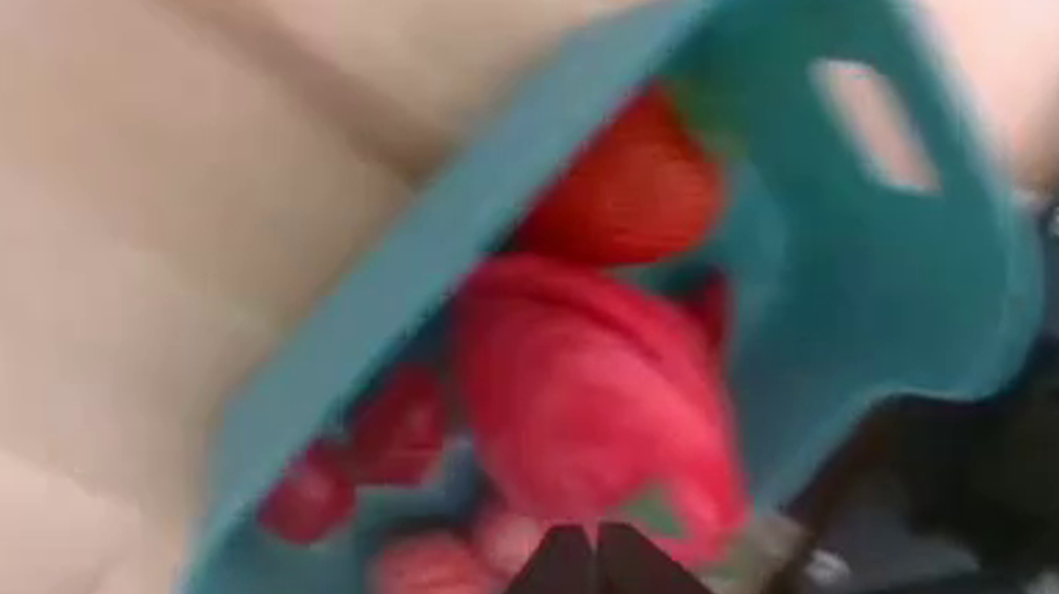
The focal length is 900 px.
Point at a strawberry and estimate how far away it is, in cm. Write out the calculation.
Location: (631, 205)
Opposite edges: (577, 261), (695, 143)
Apparent span = sqrt((695 - 577)^2 + (261 - 143)^2) = 167 px
Physical span ≈ 2.9 cm
Depth = focal length * physical span / apparent span = 900 * 2.9 / 167 = 15.6 cm
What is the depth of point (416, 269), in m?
0.135
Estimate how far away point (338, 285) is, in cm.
17.4
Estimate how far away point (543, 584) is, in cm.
8.6
